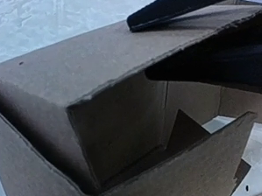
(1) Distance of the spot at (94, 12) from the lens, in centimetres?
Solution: That's 35.4 centimetres.
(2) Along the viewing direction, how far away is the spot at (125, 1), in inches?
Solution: 15.4 inches from the camera.
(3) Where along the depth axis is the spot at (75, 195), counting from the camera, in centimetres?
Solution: About 6.5 centimetres from the camera.
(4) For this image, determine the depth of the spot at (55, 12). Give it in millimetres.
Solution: 345 millimetres or so.
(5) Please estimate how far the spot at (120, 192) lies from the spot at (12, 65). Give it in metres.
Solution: About 0.057 metres, straight-line.
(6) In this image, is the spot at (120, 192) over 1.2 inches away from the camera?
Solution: yep
